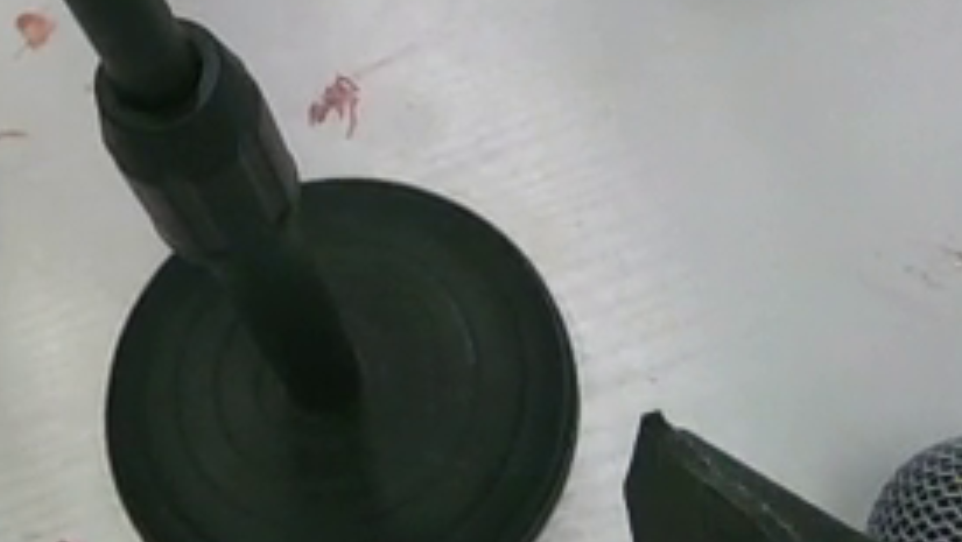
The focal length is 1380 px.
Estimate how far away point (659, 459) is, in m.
0.140
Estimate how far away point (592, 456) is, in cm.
30.8
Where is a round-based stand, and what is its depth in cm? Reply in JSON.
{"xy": [365, 522], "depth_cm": 30.3}
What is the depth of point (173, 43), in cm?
18.1
